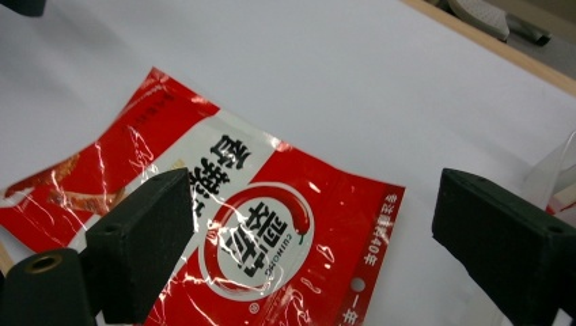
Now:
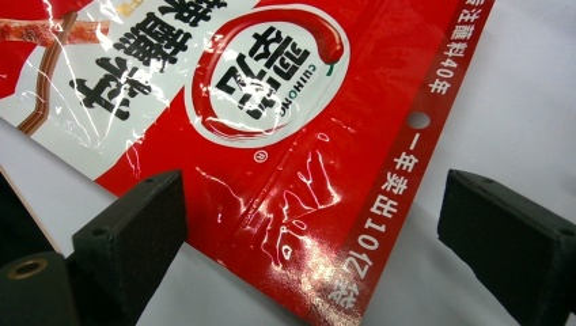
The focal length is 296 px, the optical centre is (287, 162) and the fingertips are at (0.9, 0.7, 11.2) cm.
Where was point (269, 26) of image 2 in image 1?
[260, 201]
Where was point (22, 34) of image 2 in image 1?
[84, 205]
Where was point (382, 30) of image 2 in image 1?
[334, 211]
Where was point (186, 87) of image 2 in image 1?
[200, 248]
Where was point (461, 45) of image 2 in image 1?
[383, 229]
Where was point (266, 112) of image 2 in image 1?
[258, 271]
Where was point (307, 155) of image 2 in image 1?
[285, 308]
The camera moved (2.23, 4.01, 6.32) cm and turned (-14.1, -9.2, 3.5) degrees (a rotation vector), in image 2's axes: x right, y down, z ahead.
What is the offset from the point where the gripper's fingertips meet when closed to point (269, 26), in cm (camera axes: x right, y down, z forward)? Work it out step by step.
Match in image 1: (260, 201)
Lens distortion: small
With the camera's turn undone = (260, 201) rotated by (14.1, 9.2, -3.5) degrees = (308, 128)
Parallax in y = 128 - 26 = 102 px
Pixels from centre = 128 - 162 = -34 px
Depth = (focal length * move down - pixels from centre * move ahead) / parallax = (296 * 4.01 - (-34) * 6.32) / 102 = (1186.96 - (-214.88)) / 102 = 1401.84 / 102 = 13.7 cm
Right of the camera = (x - centre x) * depth / focal length = (269 - 287) * 13.7 / 296 = -0.8 cm
Down from the camera = (y - centre y) * depth / focal length = (26 - 162) * 13.7 / 296 = -6.3 cm
Offset = (right, down, depth) - fingertips = (-0.8, -6.3, 13.7) - (0.9, 0.7, 11.2) = (-1.7, -7.0, 2.5) cm
Would closing now pinch that exact spot? no
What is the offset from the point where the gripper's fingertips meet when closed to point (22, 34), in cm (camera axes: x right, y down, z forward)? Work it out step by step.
Match in image 1: (84, 205)
Lens distortion: small
With the camera's turn undone = (84, 205) rotated by (14.1, 9.2, -3.5) degrees = (149, 141)
Parallax in x = 149 - 22 = 127 px
Pixels from centre = 149 - 287 = -138 px
Depth = (focal length * move right - pixels from centre * move ahead) / parallax = (296 * 2.23 - (-138) * 6.32) / 127 = (660.08 - (-872.16)) / 127 = 1532.24 / 127 = 12.1 cm
Right of the camera = (x - centre x) * depth / focal length = (22 - 287) * 12.1 / 296 = -10.8 cm
Down from the camera = (y - centre y) * depth / focal length = (34 - 162) * 12.1 / 296 = -5.2 cm
Offset = (right, down, depth) - fingertips = (-10.8, -5.2, 12.1) - (0.9, 0.7, 11.2) = (-11.7, -5.9, 0.9) cm
Would closing now pinch that exact spot? no
